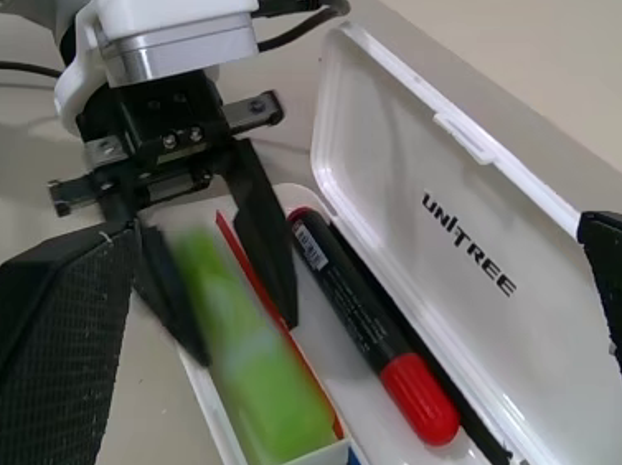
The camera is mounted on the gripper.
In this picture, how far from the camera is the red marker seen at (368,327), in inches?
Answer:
The depth is 10.3 inches.
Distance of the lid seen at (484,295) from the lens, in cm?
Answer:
23.8 centimetres, roughly.
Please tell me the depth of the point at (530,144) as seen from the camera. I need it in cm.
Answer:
Depth: 40.3 centimetres.
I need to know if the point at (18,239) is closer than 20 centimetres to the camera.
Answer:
no
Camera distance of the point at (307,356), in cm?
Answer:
About 26.5 centimetres.
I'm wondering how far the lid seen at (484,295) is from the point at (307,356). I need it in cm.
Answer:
Best guess: 7.5 centimetres.
